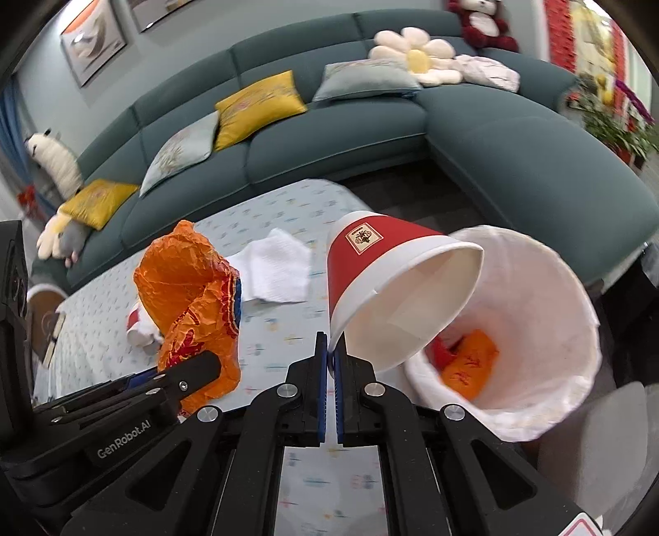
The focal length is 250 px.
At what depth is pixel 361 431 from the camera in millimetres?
66

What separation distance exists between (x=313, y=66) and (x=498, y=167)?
3.590ft

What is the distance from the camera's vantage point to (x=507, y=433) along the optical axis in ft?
0.470

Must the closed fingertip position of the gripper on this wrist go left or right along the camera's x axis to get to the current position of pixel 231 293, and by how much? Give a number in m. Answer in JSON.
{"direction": "left", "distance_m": 0.057}

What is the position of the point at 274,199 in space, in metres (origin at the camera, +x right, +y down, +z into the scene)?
(-0.114, -0.157, 0.491)

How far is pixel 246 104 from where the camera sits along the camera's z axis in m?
0.902

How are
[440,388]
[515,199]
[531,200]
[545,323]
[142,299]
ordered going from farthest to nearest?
[515,199] > [531,200] > [545,323] > [440,388] > [142,299]

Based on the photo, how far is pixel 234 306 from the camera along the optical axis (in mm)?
139

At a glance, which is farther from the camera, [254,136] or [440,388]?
[254,136]

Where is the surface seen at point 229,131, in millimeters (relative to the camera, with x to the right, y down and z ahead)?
(-443, -635, 920)

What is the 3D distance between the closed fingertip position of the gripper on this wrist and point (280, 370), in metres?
0.171

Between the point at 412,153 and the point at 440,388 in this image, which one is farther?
the point at 412,153

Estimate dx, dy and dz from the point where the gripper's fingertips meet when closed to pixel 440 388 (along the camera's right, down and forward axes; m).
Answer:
(0.091, 0.056, 0.057)

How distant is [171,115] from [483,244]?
5.402ft

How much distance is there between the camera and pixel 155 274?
0.142 meters

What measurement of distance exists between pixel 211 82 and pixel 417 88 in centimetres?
110.6

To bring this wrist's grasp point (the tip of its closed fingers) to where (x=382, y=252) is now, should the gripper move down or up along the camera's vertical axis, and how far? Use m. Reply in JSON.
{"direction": "up", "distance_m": 0.047}

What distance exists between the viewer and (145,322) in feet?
1.010

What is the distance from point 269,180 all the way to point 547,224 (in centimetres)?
86.0

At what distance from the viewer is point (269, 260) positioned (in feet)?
1.155

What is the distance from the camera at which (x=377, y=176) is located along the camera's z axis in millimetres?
1189

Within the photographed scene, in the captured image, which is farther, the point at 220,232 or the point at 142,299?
the point at 220,232

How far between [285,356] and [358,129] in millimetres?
812

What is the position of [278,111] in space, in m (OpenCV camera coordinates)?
(-0.216, -0.678, 0.874)

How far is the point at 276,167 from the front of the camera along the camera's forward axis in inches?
32.83

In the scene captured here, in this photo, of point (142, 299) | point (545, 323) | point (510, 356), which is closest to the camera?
point (142, 299)

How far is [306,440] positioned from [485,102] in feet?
3.670
